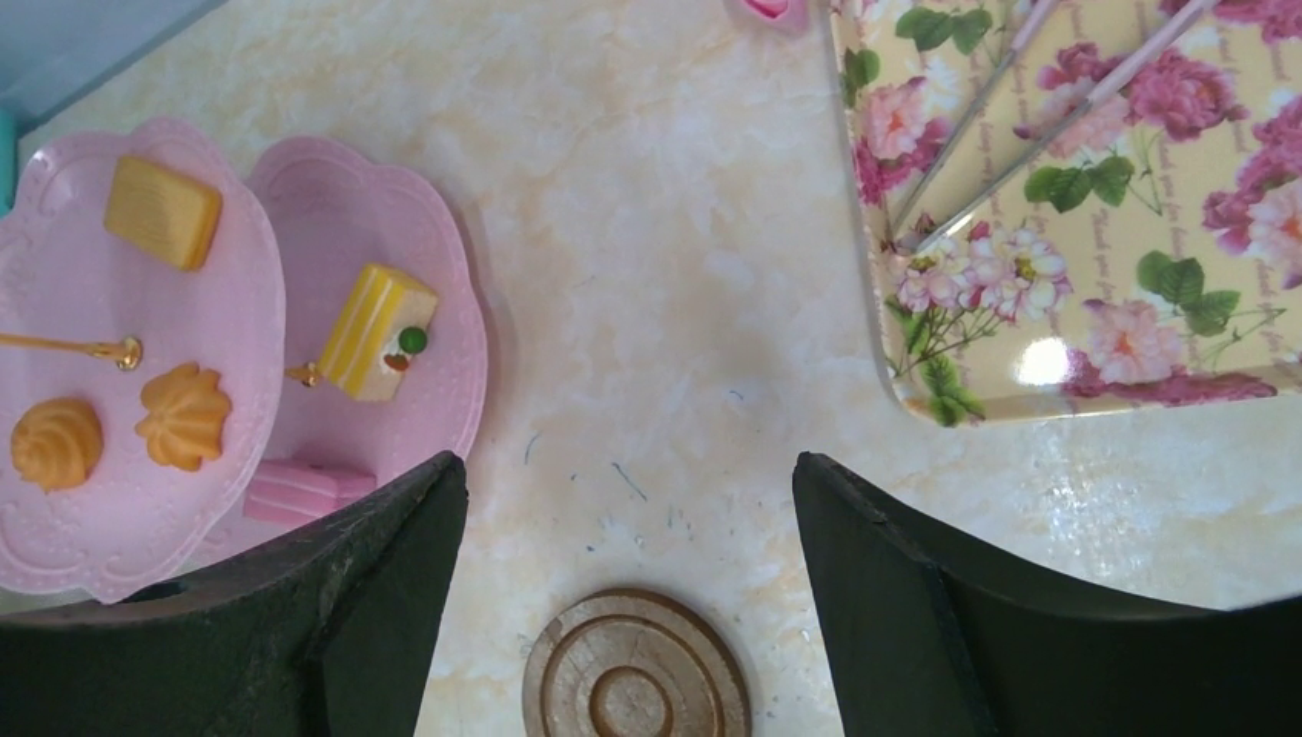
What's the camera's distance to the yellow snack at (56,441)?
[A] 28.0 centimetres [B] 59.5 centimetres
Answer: A
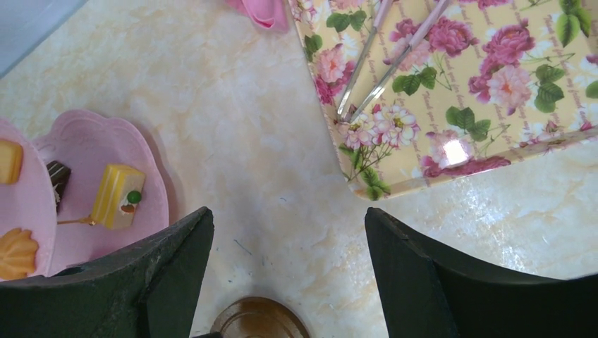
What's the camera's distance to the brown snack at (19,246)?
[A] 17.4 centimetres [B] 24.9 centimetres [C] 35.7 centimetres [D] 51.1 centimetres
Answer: B
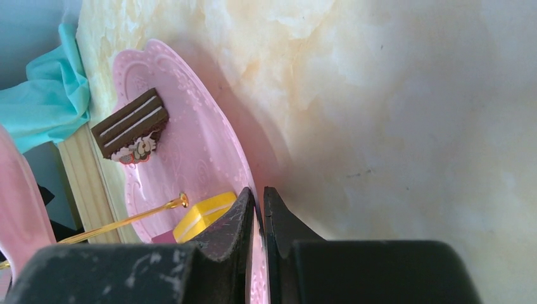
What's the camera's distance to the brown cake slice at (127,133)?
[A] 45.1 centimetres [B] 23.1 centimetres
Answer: B
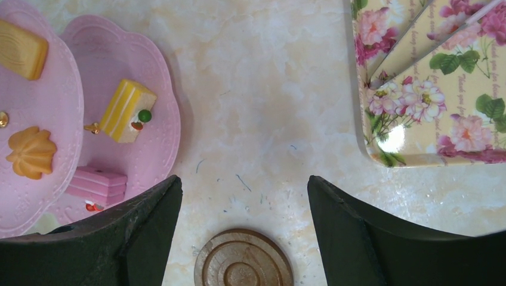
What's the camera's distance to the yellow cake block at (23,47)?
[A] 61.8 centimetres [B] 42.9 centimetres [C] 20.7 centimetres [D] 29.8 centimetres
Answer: C
